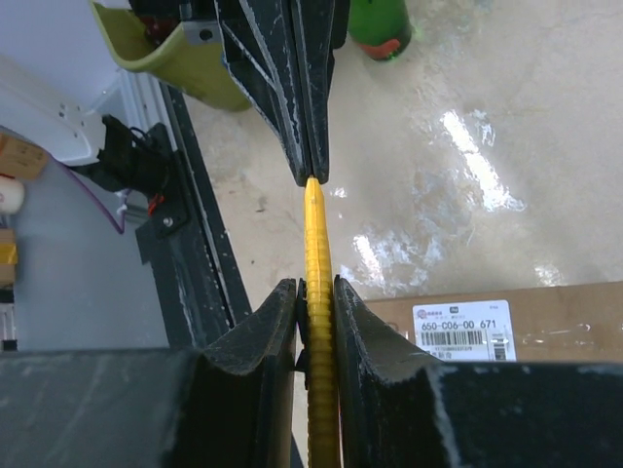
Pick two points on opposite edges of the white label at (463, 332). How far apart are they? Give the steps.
Real span ≈ 7.4 cm
Edges: (415, 336), (511, 329)
Span in pixels = √((511 − 415)² + (336 − 329)²) = 96 px
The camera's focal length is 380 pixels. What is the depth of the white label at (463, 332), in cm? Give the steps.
Depth = focal length × real span / span in pixels = 380 × 7.4 / 96 = 29.3 cm
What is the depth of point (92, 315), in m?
0.648
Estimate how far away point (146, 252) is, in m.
0.607
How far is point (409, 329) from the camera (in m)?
0.328
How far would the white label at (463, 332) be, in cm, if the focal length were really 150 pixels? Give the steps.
Depth = focal length × real span / span in pixels = 150 × 7.4 / 96 = 11.6 cm
